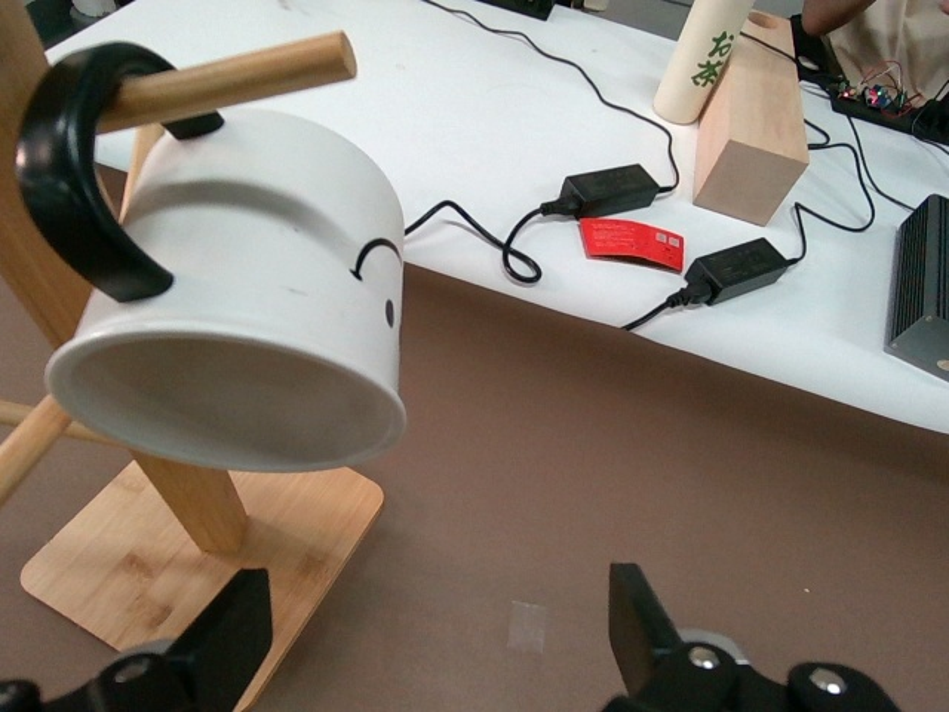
Q: If the arm must stay on the far side of the white mug @ (258,364) from the black handle @ (67,206), which side of the white mug @ (258,364) should it be on, left or right?
A: right
Q: After a horizontal flip of this photo, the gripper would be on which side of the black handle @ (67,206): left or right?
A: left
Q: From the wrist camera's view, if the gripper slides right, is it moving toward or away from the white mug @ (258,364)?
A: away from
